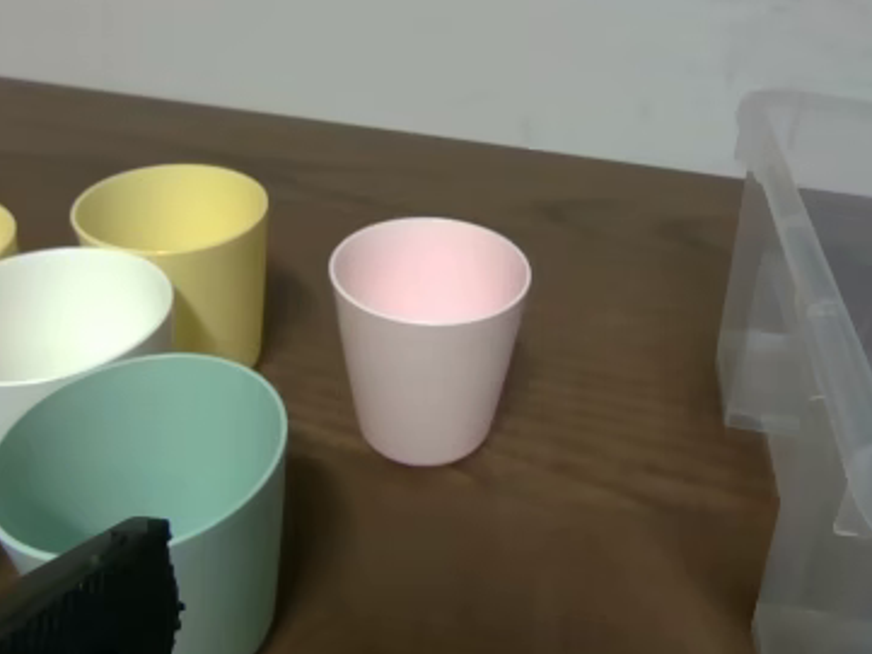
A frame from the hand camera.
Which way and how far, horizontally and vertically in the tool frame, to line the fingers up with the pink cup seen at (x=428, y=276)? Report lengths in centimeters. Left: 4.6cm / down: 7.8cm
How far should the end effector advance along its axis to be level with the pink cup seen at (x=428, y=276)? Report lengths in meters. 0.237m
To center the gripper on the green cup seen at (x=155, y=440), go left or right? Left
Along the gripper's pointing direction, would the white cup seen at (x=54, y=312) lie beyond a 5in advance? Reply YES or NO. YES
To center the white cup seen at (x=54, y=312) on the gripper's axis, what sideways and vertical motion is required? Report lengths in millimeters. Left: 180mm / down: 68mm
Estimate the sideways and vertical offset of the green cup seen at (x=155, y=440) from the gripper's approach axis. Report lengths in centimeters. Left: 12.3cm / down: 8.8cm
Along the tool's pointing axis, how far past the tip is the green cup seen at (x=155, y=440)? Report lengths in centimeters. 13.4cm
